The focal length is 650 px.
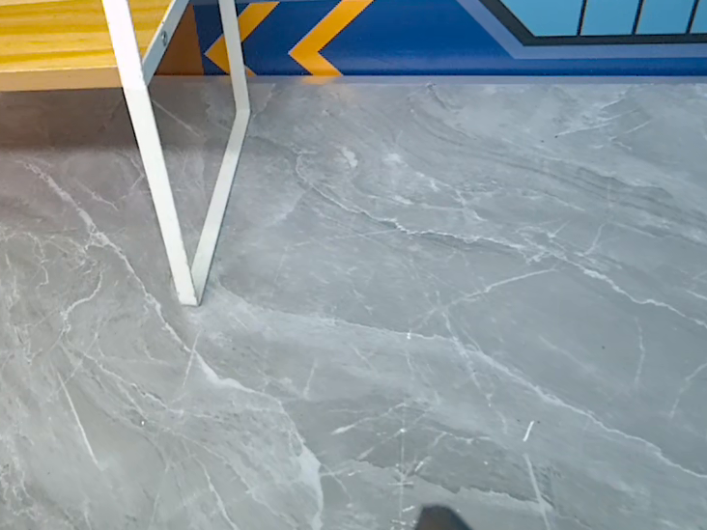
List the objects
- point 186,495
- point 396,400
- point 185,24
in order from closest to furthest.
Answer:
point 186,495 < point 396,400 < point 185,24

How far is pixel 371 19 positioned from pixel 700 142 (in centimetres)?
24.9

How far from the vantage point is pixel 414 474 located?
34.2 centimetres

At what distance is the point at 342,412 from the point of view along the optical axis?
14.23 inches

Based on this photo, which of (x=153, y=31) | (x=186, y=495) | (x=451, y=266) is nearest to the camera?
(x=153, y=31)

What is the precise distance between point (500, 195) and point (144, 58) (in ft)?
0.881

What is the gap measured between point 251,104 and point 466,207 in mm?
202

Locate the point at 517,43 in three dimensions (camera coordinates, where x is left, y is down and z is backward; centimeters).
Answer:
(-13.0, -17.7, -59.0)

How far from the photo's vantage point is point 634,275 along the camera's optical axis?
43.0 cm

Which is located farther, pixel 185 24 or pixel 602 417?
pixel 185 24

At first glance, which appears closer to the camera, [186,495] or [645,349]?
[186,495]

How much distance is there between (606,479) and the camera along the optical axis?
1.144 ft

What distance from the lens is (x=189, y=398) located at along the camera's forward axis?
1.186 ft

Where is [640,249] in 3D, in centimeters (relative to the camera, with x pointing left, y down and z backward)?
(-15.7, -1.3, -44.5)

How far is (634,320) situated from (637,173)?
0.122 m

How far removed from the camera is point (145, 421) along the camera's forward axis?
35.0cm

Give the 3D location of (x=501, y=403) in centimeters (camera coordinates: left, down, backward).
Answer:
(-6.6, 6.1, -37.2)

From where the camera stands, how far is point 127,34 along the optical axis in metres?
0.270

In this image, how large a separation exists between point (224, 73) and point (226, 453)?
391 mm

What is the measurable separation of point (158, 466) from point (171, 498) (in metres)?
0.017

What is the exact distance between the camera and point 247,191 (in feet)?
1.564

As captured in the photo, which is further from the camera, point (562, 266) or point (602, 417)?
point (562, 266)

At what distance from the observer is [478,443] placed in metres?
0.356
